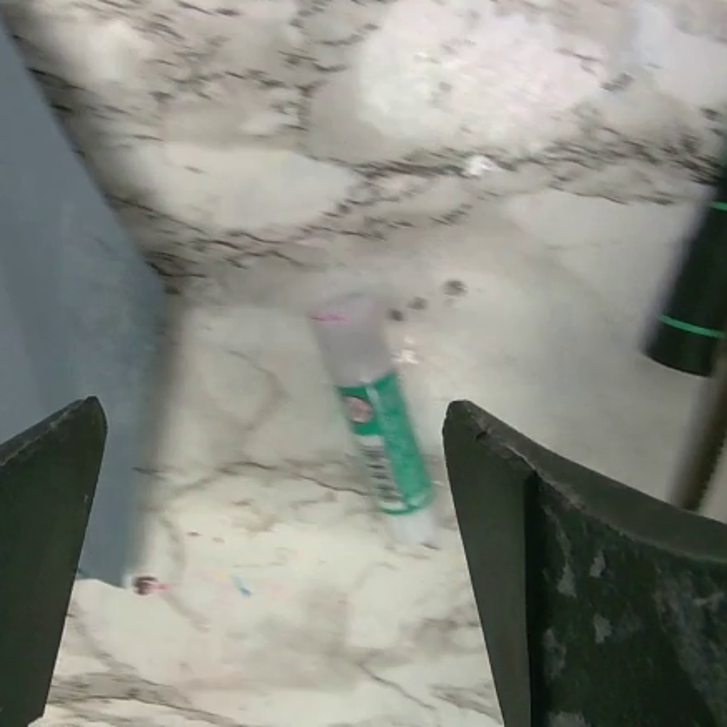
A gripper closing on the green glue stick needs an opening of about 1.8 centimeters.
The range from the camera to the green glue stick is 20.6 centimeters.
Physically, the green glue stick is about 8.5 centimeters in length.
